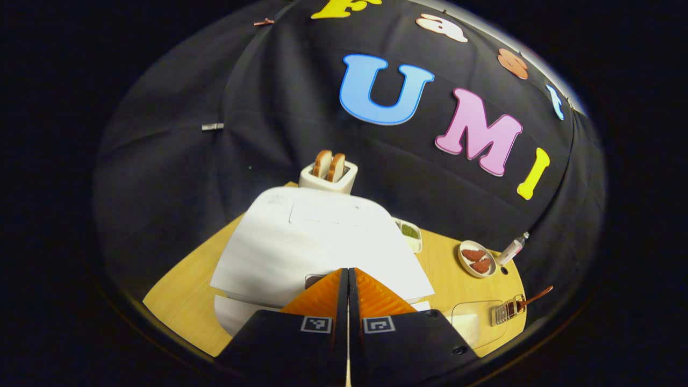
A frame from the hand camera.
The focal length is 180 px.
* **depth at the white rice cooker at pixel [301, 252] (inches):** 7.2
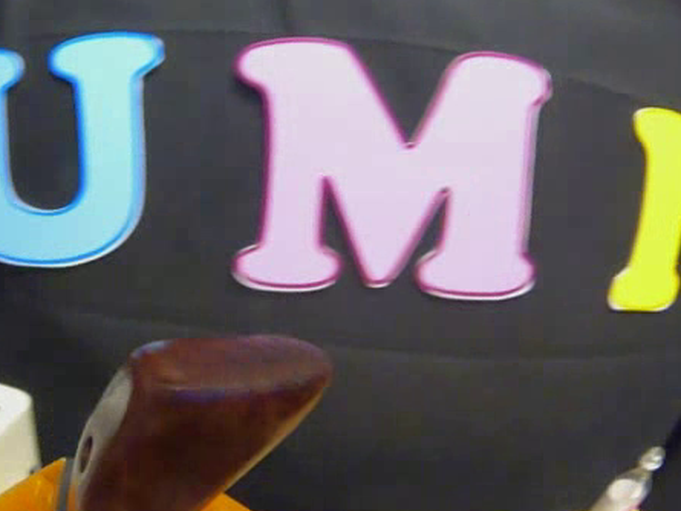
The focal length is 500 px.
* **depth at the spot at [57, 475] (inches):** 4.1
